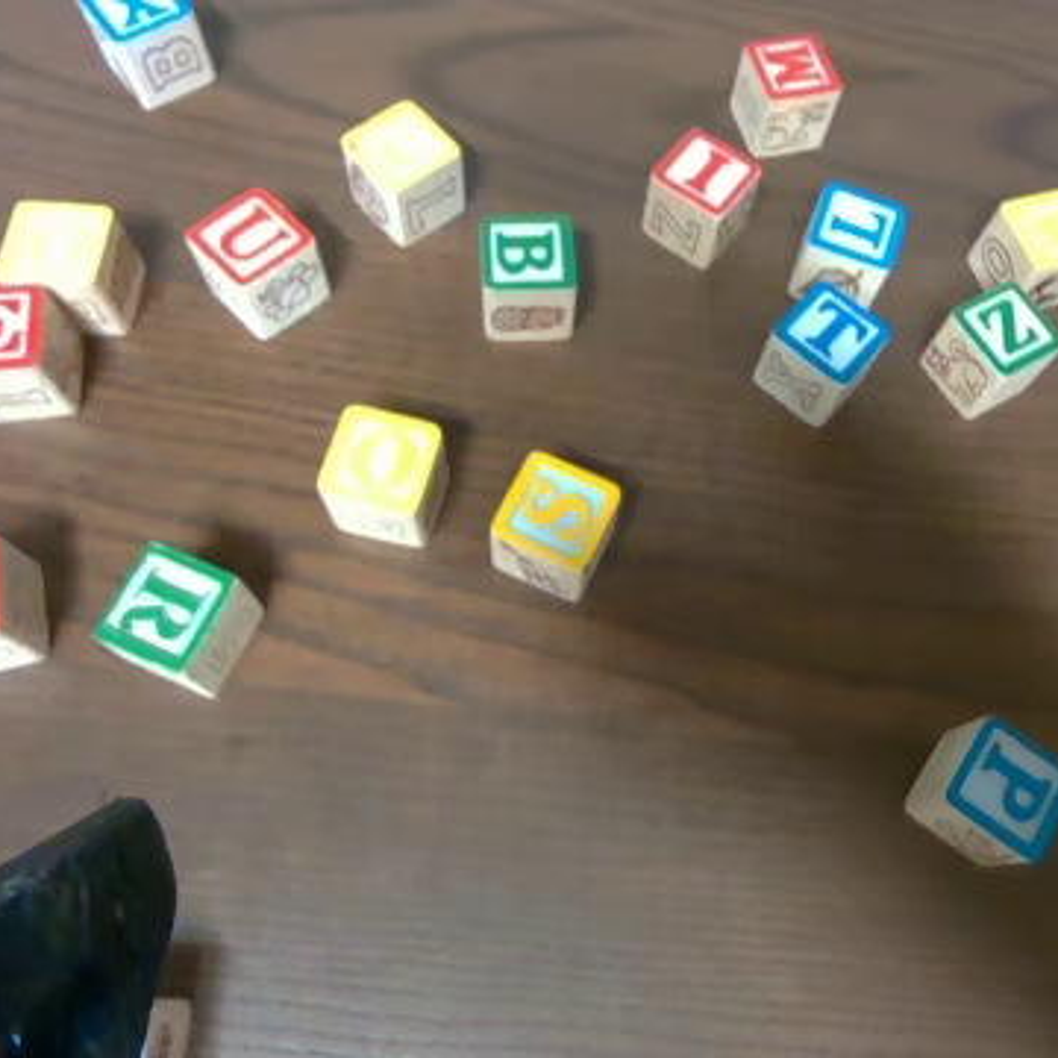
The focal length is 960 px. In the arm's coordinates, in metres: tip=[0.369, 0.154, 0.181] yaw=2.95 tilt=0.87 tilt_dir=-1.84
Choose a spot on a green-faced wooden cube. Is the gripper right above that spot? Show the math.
Green-faced wooden cube: at (183, 615)
Spot straight below the gripper: (570, 936)
Error right in the picture ≈ -0.107 m
Error up in the picture ≈ 0.076 m
Picture right, in the arm's axes = (cos(yaw), sin(yaw)) = (cos(2.95), sin(2.95)) = (-0.982, 0.190)
Picture up, in the arm's axes = (-sin(yaw), cos(yaw)) = (-0.190, -0.982)
Move = error right × picture right + error up × picture up = -0.107 × (-0.982, 0.190) + 0.076 × (-0.190, -0.982) = (0.091, -0.095) m
Target = tip + move = (0.369, 0.154) + (0.091, -0.095) = (0.460, 0.059) m
Length of the move = √(0.091² + (-0.095)²) = 0.132 m
Lined up (within 0.02 m)? 0.132 ≥ 0.02, so no
